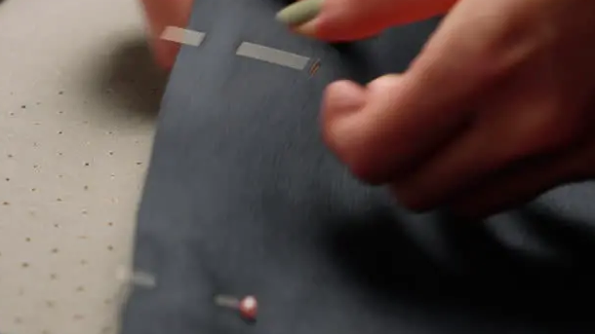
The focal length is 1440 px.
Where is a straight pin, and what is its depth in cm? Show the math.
Pixel: (273, 55)
Opposite edges: (238, 48), (309, 62)
Size in pixels = √((309 − 238)² + (62 − 48)²) = 72 px
Actual size ≈ 2.5 cm
Depth = focal length × actual size ÷ size in pixels = 1440 × 2.5 ÷ 72 = 50.0 cm
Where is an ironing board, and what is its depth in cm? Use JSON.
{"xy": [7, 168], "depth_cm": 49.9}
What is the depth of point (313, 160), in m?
0.475
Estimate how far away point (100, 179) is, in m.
0.494
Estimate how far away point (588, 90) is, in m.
0.426
